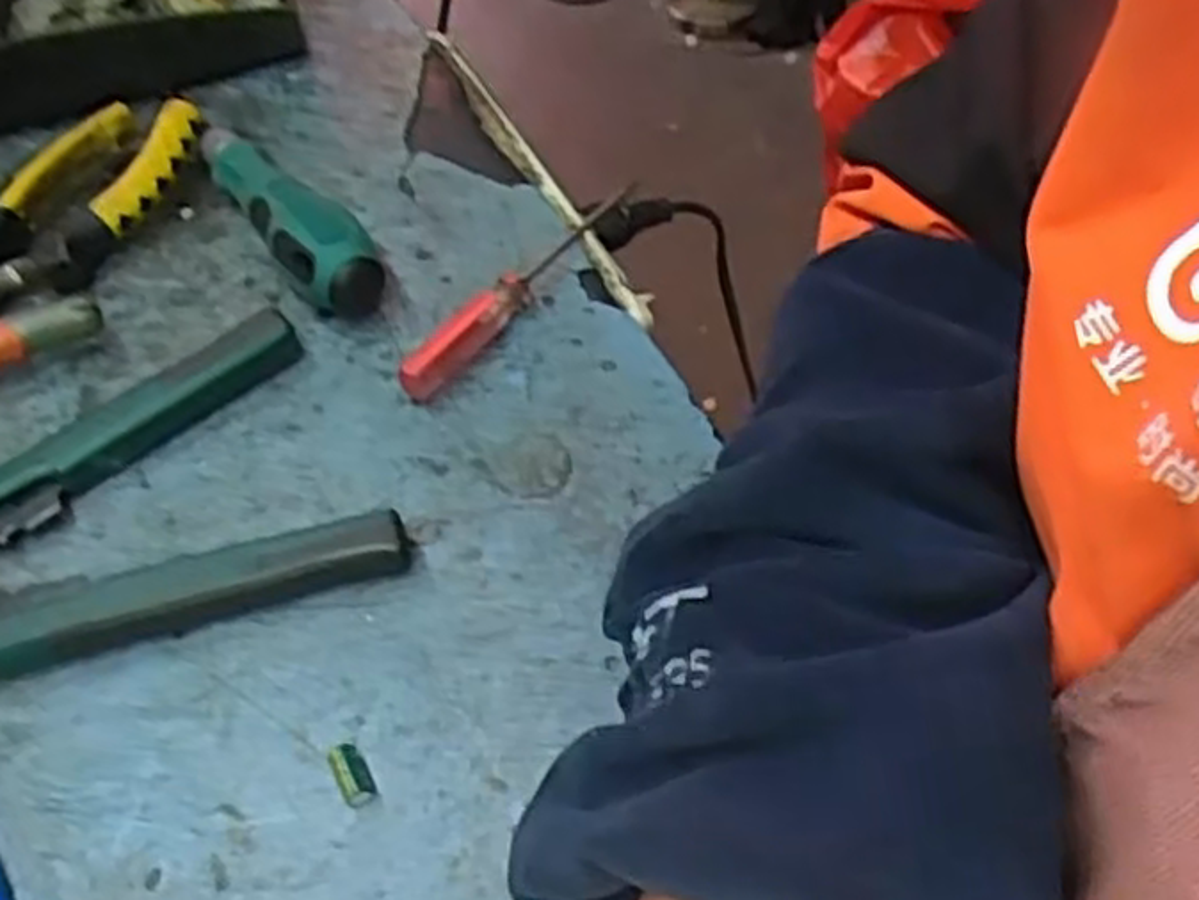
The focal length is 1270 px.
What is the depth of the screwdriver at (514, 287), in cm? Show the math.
Edge pixels: (413, 401), (631, 184)
True size across the line of sight ≈ 10.6 cm
Size in pixels = √((631 − 413)² + (401 − 184)²) = 308 px
Depth = focal length × true size ÷ size in pixels = 1270 × 10.6 ÷ 308 = 43.7 cm
